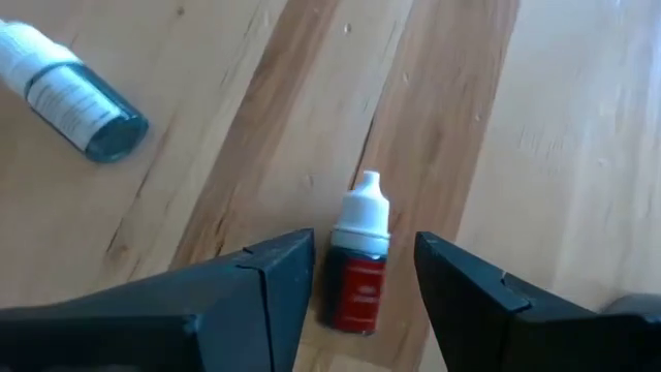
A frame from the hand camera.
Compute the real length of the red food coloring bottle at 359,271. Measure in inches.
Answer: About 2.0 inches, I think.
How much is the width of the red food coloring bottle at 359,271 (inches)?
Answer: I'd say 0.7 inches.
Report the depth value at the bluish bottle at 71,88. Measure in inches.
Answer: Somewhere near 3.3 inches.
